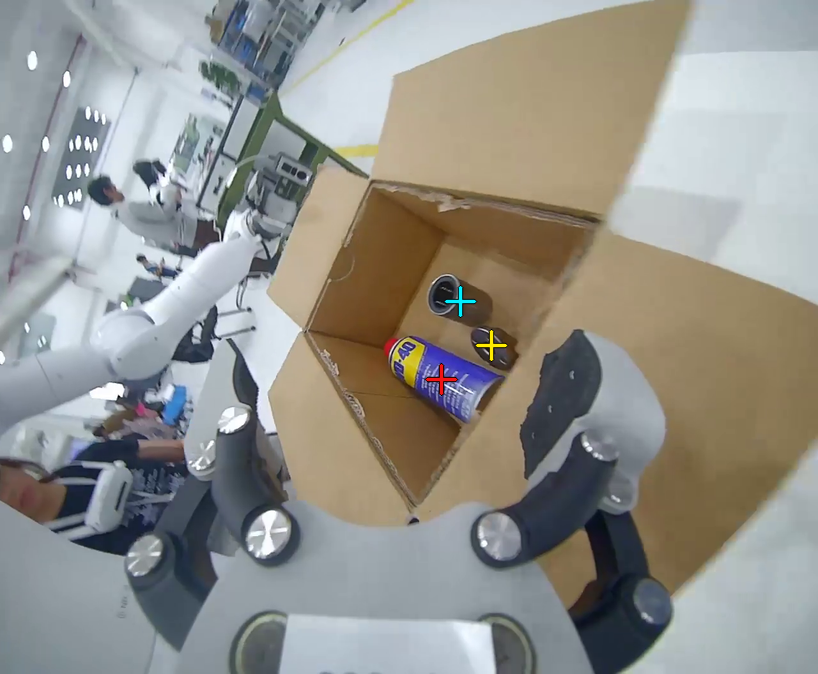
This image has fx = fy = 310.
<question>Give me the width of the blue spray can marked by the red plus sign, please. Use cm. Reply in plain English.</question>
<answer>The breadth of the blue spray can marked by the red plus sign is about 6.5 centimetres.</answer>
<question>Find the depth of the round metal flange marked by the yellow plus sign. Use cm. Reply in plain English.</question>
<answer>The distance from the camera to the round metal flange marked by the yellow plus sign is 34.8 centimetres.</answer>
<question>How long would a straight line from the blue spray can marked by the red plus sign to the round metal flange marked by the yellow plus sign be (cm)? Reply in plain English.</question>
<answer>Measured in 3D, the distance from the blue spray can marked by the red plus sign to the round metal flange marked by the yellow plus sign is 7.0 centimetres.</answer>
